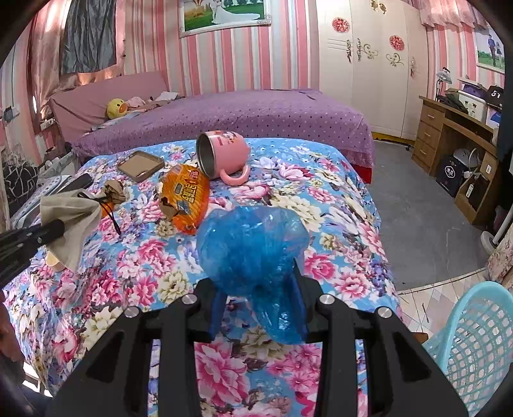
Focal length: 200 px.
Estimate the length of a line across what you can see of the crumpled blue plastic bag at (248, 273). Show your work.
Physical size ≈ 4.6 cm
Edge pixels: (204, 272), (295, 275)
Apparent size = √((295 − 204)² + (275 − 272)²) = 91 px
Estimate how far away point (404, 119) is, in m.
1.818
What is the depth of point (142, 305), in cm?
14.6
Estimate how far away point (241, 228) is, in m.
0.095
